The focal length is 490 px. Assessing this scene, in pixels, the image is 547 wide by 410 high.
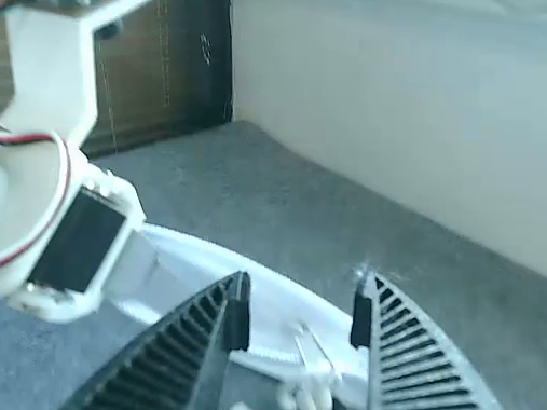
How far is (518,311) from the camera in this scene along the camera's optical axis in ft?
1.407

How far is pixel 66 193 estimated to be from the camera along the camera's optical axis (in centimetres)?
14.0

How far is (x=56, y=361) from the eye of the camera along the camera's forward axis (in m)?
0.380

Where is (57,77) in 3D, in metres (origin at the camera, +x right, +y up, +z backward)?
(-0.064, 0.038, -0.147)

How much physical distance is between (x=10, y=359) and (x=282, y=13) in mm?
505

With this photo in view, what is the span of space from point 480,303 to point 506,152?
14.8 cm

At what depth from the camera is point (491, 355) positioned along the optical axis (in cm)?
38.6

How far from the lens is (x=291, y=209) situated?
564 millimetres

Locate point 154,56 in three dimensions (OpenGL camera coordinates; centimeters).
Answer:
(-17.5, 21.9, -72.0)

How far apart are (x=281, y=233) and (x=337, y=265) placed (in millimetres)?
76

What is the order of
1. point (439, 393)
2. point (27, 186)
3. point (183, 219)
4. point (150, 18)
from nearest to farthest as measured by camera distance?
point (439, 393)
point (27, 186)
point (183, 219)
point (150, 18)

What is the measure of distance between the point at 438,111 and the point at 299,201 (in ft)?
0.610

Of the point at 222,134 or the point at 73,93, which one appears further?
the point at 222,134

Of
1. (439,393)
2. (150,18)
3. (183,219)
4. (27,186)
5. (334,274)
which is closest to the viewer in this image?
(439,393)

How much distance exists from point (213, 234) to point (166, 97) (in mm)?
327

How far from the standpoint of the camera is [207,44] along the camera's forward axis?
75.2 centimetres

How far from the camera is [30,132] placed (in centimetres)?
14.6

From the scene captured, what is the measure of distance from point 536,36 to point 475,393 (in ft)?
1.369

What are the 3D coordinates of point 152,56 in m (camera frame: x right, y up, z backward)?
(-0.178, 0.219, -0.718)

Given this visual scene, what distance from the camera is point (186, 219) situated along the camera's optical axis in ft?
1.787

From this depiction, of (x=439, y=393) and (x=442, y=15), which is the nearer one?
(x=439, y=393)

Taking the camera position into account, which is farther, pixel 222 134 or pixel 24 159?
pixel 222 134

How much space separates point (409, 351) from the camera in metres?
0.095
